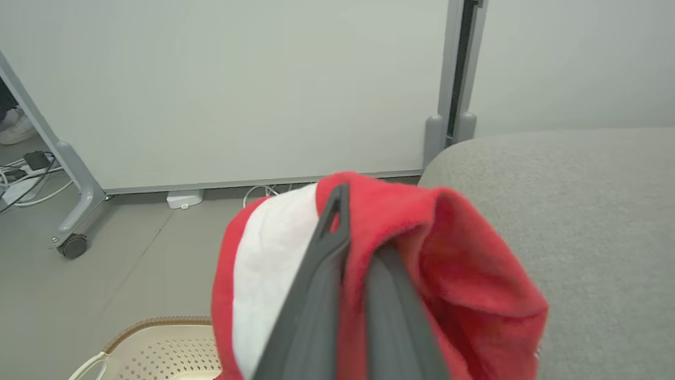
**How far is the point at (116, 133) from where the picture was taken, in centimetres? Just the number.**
77.1

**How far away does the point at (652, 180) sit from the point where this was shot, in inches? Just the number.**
11.4

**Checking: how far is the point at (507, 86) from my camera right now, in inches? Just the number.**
25.5

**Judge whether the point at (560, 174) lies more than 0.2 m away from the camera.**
yep

